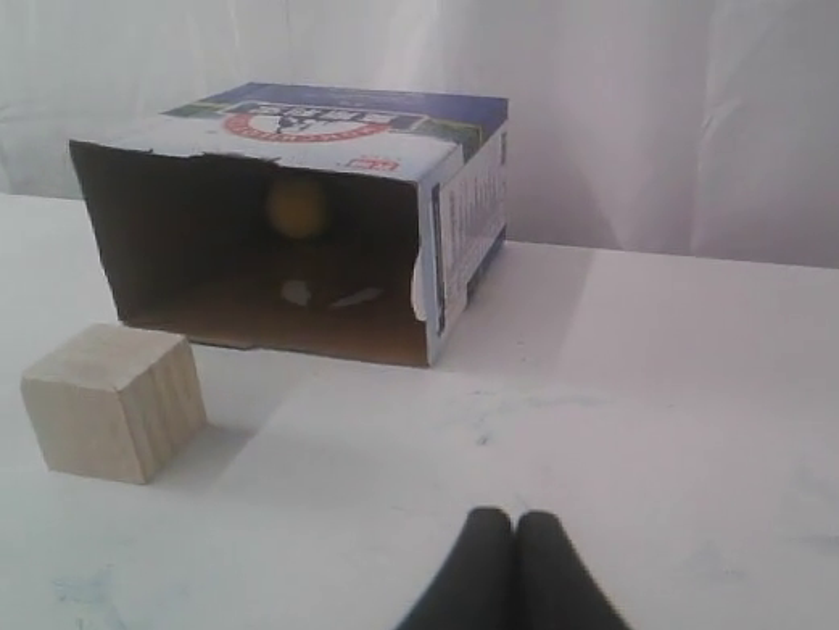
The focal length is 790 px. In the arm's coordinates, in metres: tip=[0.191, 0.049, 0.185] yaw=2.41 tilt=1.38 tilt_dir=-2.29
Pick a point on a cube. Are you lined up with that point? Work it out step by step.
Cube: at (113, 400)
Where the gripper would land if it went straight down: below the picture
Error right in the picture ≈ -0.205 m
Error up in the picture ≈ 0.250 m
Picture right, in the arm's axes = (cos(yaw), sin(yaw)) = (cos(2.41), sin(2.41)) = (-0.744, 0.668)
Picture up, in the arm's axes = (-sin(yaw), cos(yaw)) = (-0.668, -0.744)
Move = error right * picture right + error up * picture up = -0.205 * (-0.744, 0.668) + 0.250 * (-0.668, -0.744) = (-0.014, -0.323) m
Target = tip + move = (0.191, 0.049) + (-0.014, -0.323) = (0.177, -0.274) m
Distance to move = sqrt((-0.014)^2 + (-0.323)^2) = 0.323 m
Lined up (within 0.02 m)? 0.323 >= 0.02, so no
